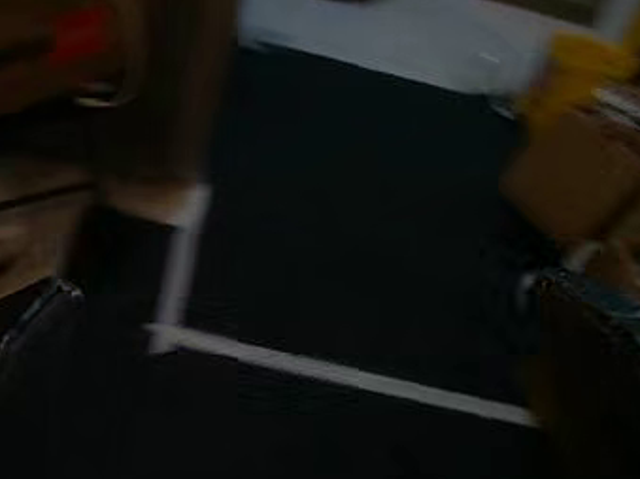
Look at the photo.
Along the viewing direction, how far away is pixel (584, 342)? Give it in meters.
About 0.097 meters

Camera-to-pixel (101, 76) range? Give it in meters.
About 0.953 meters

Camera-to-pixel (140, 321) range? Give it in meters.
About 1.164 meters

